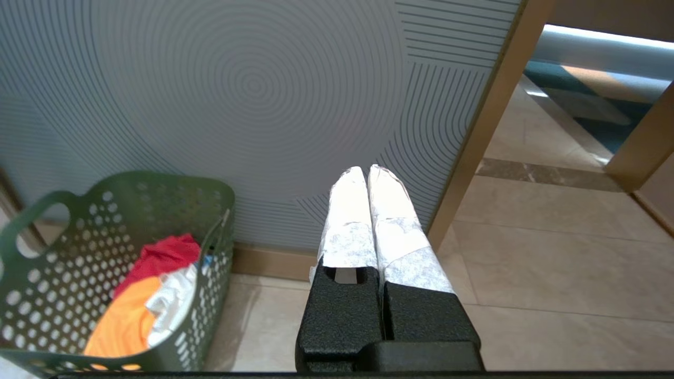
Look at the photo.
The distance from the camera to point x=416, y=103 is 0.576 metres.
The distance from the camera to point x=61, y=247 is 0.599 metres.
The distance from the camera to the basket seen at x=63, y=248 is 0.602 metres.
The distance from the camera to point x=156, y=128 is 0.643 metres.
The distance from the camera to point x=439, y=96 is 0.567 metres.
The distance from the camera to point x=106, y=129 is 0.649 metres.
The range from the camera to point x=240, y=308 is 0.829 metres.
